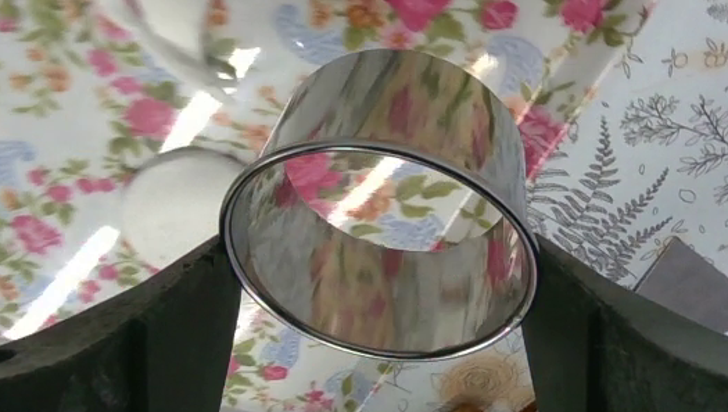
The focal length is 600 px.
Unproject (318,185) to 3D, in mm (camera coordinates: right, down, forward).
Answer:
(-18, -9, 244)

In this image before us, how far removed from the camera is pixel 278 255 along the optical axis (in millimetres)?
150

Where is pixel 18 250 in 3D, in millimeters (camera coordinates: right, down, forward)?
(-144, 18, 255)

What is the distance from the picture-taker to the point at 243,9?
20.4 cm

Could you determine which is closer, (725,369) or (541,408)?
(725,369)

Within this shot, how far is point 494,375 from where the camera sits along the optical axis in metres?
0.327

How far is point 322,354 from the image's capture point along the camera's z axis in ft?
0.994

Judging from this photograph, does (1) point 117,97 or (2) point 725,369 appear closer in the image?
(2) point 725,369

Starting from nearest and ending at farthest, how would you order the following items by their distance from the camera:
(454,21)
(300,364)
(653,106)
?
(454,21), (653,106), (300,364)

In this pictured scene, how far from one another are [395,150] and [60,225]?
0.633 feet

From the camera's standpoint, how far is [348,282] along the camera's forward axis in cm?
16.1

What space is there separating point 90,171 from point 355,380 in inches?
6.41

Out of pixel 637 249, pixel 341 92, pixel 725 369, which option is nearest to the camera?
pixel 725 369

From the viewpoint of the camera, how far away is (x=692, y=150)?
0.827ft

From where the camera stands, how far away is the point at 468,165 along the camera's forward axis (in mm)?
110

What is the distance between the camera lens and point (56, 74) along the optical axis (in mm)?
211

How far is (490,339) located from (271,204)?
61mm

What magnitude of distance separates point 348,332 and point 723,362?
3.71 inches

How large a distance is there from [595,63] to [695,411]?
171mm

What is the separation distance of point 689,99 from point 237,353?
0.765ft

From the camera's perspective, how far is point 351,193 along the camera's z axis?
0.248 metres

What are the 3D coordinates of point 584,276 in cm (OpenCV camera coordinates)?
(4.1, 1.3, 11.1)

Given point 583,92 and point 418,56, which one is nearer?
point 418,56
